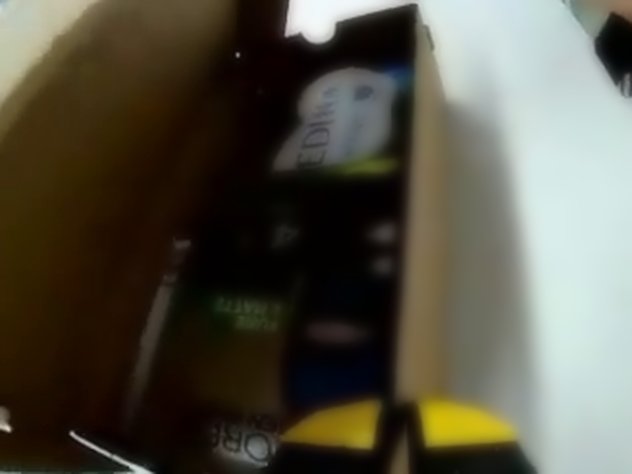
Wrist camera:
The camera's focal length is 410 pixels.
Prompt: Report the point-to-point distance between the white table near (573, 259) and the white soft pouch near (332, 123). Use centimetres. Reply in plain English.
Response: Just about 16.1 centimeters.

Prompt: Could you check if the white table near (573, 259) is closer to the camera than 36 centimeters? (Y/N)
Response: Y

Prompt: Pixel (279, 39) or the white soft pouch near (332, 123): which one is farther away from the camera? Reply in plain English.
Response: Pixel (279, 39).

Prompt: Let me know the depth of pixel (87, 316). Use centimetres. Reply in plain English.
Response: Depth: 18.1 centimeters.

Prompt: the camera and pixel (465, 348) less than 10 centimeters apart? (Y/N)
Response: N

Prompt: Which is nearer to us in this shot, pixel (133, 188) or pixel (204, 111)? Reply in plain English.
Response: Pixel (133, 188).

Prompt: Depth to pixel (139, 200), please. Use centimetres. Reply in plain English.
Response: It's roughly 22.0 centimeters from the lens.

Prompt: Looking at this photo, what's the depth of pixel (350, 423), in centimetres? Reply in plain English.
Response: I'd estimate 9.7 centimeters.

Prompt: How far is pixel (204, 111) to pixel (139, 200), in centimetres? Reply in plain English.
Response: That's roughly 9.1 centimeters.

